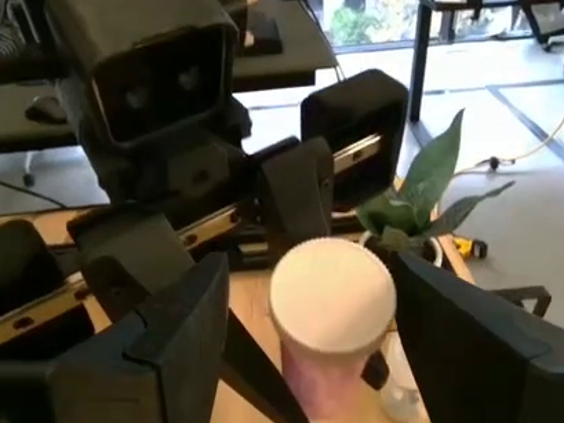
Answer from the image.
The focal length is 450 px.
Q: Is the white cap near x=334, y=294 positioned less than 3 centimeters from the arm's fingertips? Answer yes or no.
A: yes
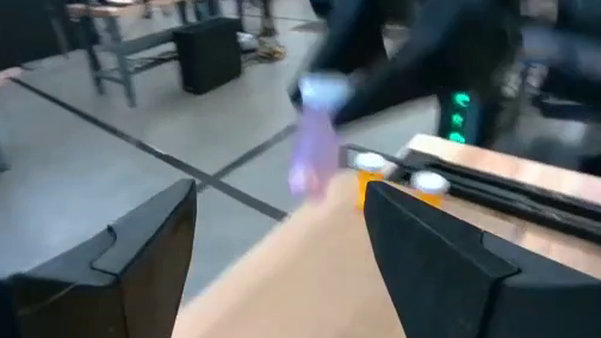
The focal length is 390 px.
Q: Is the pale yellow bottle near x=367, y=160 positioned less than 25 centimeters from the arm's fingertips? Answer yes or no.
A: no
